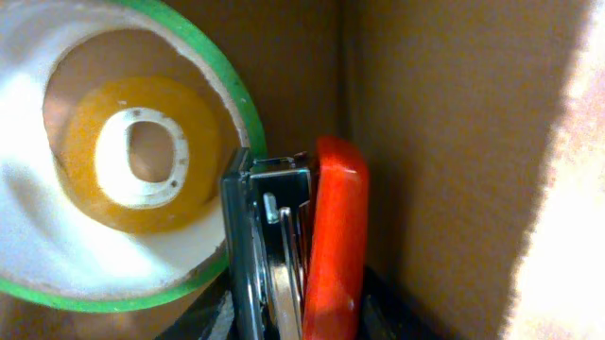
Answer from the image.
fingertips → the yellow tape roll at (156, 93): 8 cm.
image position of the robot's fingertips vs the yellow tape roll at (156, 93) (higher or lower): Lower.
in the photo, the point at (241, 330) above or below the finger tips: Below.
